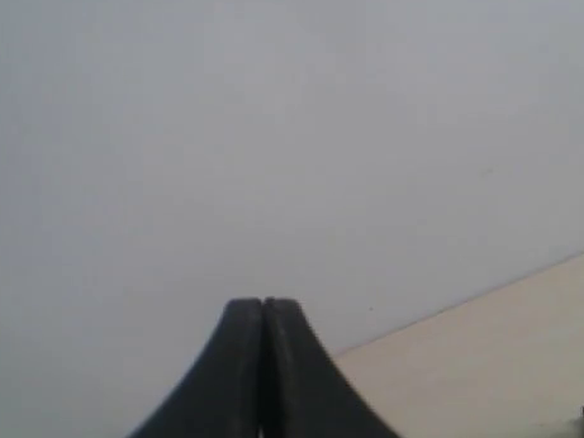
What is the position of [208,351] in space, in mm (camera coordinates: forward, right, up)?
(95, -13, -20)

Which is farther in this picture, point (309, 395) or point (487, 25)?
point (487, 25)

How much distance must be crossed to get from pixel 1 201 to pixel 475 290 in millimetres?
511

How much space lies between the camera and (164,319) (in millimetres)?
703

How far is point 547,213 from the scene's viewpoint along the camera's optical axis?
681 millimetres

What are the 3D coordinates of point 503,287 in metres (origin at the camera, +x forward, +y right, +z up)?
(0.703, 0.230, -0.074)

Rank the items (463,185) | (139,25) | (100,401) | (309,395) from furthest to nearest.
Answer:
(100,401), (463,185), (139,25), (309,395)

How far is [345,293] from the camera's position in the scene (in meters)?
0.71

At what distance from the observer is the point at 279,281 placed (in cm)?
69.7

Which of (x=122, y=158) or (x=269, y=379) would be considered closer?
(x=269, y=379)

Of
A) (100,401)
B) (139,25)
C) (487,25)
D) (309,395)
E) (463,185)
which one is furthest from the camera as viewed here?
(100,401)

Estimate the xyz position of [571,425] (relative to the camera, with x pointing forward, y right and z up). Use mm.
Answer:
(470, 199, -147)

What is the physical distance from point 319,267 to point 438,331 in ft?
0.46

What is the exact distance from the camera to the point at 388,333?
724mm

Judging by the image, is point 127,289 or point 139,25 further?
point 127,289

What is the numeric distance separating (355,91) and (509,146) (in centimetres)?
17.1

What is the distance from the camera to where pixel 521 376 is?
0.55 metres

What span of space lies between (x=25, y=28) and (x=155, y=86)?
0.412ft

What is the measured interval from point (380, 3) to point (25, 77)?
345 mm

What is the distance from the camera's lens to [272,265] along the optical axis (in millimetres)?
690

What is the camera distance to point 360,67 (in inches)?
24.37

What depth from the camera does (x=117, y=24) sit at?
0.56m

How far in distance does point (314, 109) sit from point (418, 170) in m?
0.13
